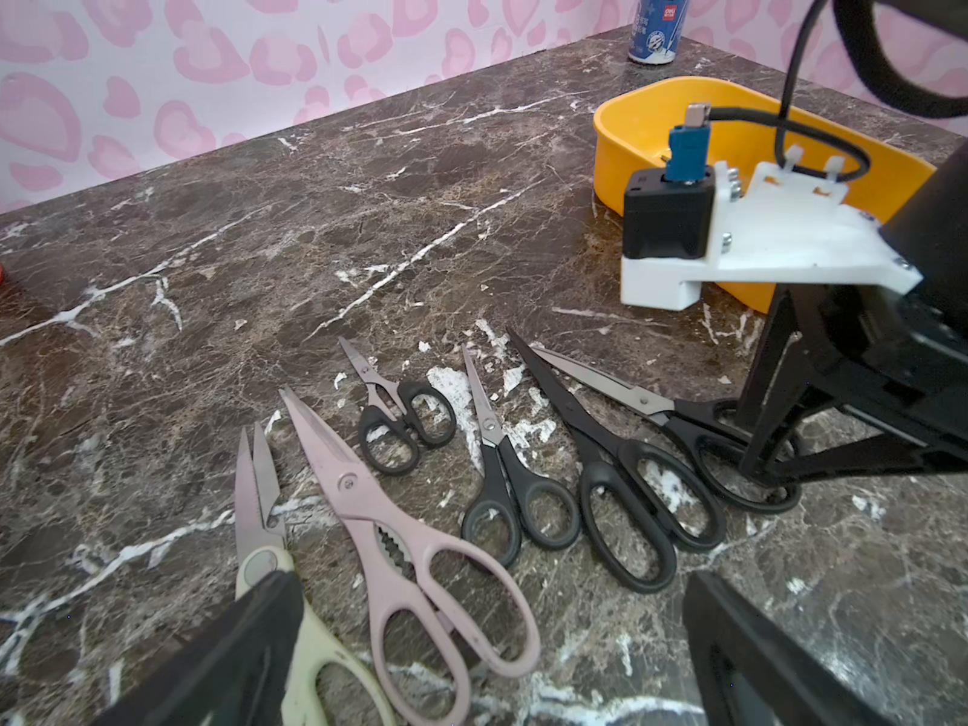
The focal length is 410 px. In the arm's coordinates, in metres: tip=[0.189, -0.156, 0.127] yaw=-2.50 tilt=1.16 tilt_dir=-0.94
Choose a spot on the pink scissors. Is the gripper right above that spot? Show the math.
Pink scissors: at (363, 503)
Spot straight below the gripper: (487, 650)
Error right in the picture ~ -0.068 m
Error up in the picture ~ 0.063 m
Picture right, in the arm's axes = (cos(yaw), sin(yaw)) = (cos(-2.50), sin(-2.50)) = (-0.801, -0.598)
Picture up, in the arm's axes = (-sin(yaw), cos(yaw)) = (0.598, -0.801)
Move = error right * picture right + error up * picture up = -0.068 * (-0.801, -0.598) + 0.063 * (0.598, -0.801) = (0.092, -0.010) m
Target = tip + move = (0.189, -0.156) + (0.092, -0.010) = (0.281, -0.166) m
Distance to move = sqrt(0.092**2 + (-0.010)**2) = 0.093 m
Lined up (within 0.02 m)? 0.093 >= 0.02, so no
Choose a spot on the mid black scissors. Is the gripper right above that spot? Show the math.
Mid black scissors: at (500, 465)
Spot straight below the gripper: (487, 650)
Error right in the picture ~ 0.007 m
Error up in the picture ~ 0.083 m
Picture right, in the arm's axes = (cos(yaw), sin(yaw)) = (cos(-2.50), sin(-2.50)) = (-0.801, -0.598)
Picture up, in the arm's axes = (-sin(yaw), cos(yaw)) = (0.598, -0.801)
Move = error right * picture right + error up * picture up = 0.007 * (-0.801, -0.598) + 0.083 * (0.598, -0.801) = (0.044, -0.071) m
Target = tip + move = (0.189, -0.156) + (0.044, -0.071) = (0.233, -0.227) m
Distance to move = sqrt(0.044**2 + (-0.071)**2) = 0.084 m
Lined up (within 0.02 m)? 0.084 >= 0.02, so no
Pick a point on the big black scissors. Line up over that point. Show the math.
Big black scissors: at (614, 452)
Spot straight below the gripper: (487, 650)
Error right in the picture ~ 0.074 m
Error up in the picture ~ 0.091 m
Picture right, in the arm's axes = (cos(yaw), sin(yaw)) = (cos(-2.50), sin(-2.50)) = (-0.801, -0.598)
Picture up, in the arm's axes = (-sin(yaw), cos(yaw)) = (0.598, -0.801)
Move = error right * picture right + error up * picture up = 0.074 * (-0.801, -0.598) + 0.091 * (0.598, -0.801) = (-0.005, -0.117) m
Target = tip + move = (0.189, -0.156) + (-0.005, -0.117) = (0.184, -0.273) m
Distance to move = sqrt((-0.005)**2 + (-0.117)**2) = 0.117 m
Lined up before the move (within 0.02 m)? 0.117 >= 0.02, so no
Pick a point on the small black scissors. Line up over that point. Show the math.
Small black scissors: at (400, 414)
Spot straight below the gripper: (487, 650)
Error right in the picture ~ -0.056 m
Error up in the picture ~ 0.120 m
Picture right, in the arm's axes = (cos(yaw), sin(yaw)) = (cos(-2.50), sin(-2.50)) = (-0.801, -0.598)
Picture up, in the arm's axes = (-sin(yaw), cos(yaw)) = (0.598, -0.801)
Move = error right * picture right + error up * picture up = -0.056 * (-0.801, -0.598) + 0.120 * (0.598, -0.801) = (0.117, -0.063) m
Target = tip + move = (0.189, -0.156) + (0.117, -0.063) = (0.306, -0.219) m
Distance to move = sqrt(0.117**2 + (-0.063)**2) = 0.133 m
Lined up before the move (within 0.02 m)? 0.133 >= 0.02, so no
